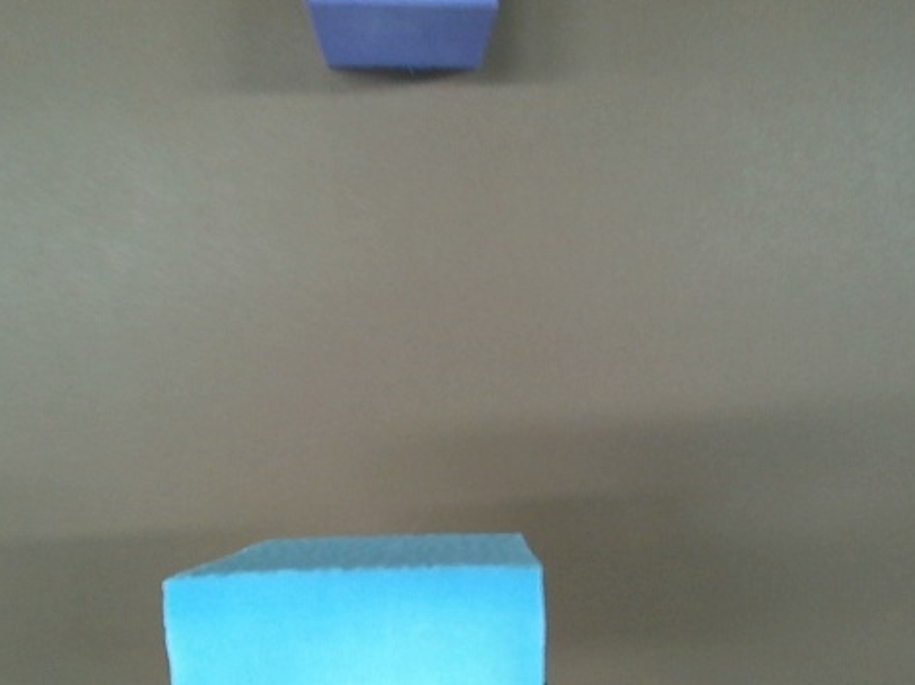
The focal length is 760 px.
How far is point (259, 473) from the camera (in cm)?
30.9
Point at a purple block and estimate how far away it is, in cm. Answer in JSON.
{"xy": [400, 16], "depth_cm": 24.0}
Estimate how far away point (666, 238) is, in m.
0.304
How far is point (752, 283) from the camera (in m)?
0.309
